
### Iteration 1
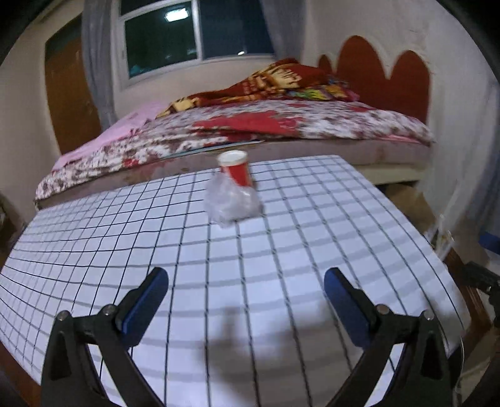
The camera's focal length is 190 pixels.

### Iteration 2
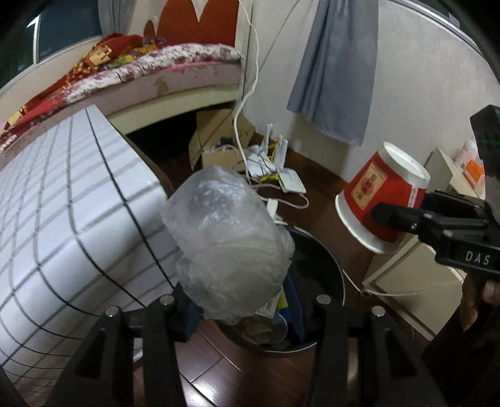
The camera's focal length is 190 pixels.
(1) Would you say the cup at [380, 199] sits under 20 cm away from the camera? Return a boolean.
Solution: True
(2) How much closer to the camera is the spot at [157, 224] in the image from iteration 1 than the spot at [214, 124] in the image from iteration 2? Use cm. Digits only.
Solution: 58.2
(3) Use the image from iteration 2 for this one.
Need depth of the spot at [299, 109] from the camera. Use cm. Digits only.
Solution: 60.0
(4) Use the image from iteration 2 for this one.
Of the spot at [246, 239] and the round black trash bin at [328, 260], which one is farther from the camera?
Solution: round black trash bin at [328, 260]
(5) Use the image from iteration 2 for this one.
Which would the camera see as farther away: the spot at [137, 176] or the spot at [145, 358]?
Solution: spot at [137, 176]
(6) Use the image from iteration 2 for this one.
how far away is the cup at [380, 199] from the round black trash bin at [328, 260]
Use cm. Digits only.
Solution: 23.1
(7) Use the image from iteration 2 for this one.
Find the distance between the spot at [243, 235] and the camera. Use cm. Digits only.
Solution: 7.6
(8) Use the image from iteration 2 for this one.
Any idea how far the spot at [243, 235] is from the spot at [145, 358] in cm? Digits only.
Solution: 6.0
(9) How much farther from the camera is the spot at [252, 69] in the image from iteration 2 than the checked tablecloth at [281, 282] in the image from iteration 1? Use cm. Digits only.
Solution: 54.9
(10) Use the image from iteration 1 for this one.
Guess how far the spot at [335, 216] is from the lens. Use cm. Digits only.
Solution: 28.8
